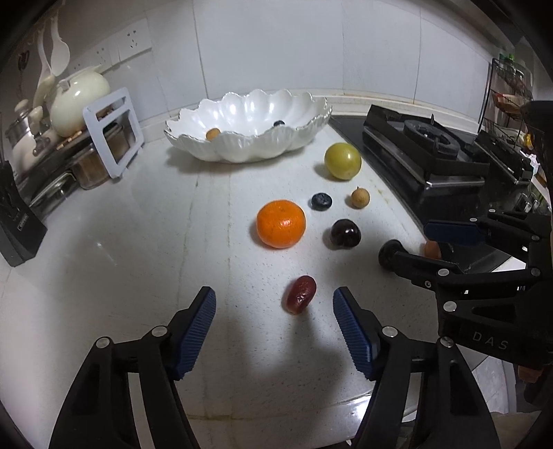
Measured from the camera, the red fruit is 15 cm away.
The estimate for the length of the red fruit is 3 cm.
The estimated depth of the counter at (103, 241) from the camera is 22 cm.
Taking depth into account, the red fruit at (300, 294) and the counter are 26 cm apart.
